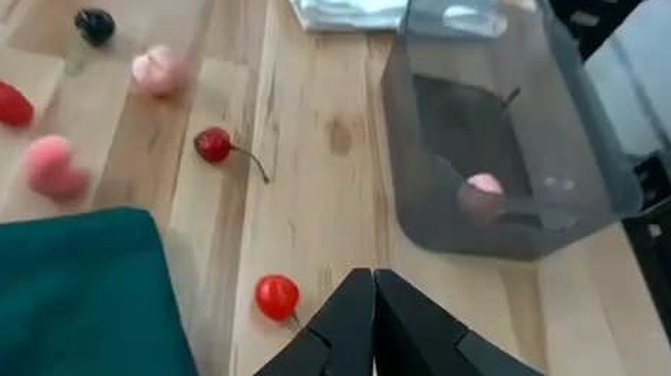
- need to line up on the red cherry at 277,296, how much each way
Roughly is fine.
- Roughly 2 inches to the left and 3 inches down.
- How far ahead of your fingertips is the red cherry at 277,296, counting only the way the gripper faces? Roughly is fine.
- About 5 inches.
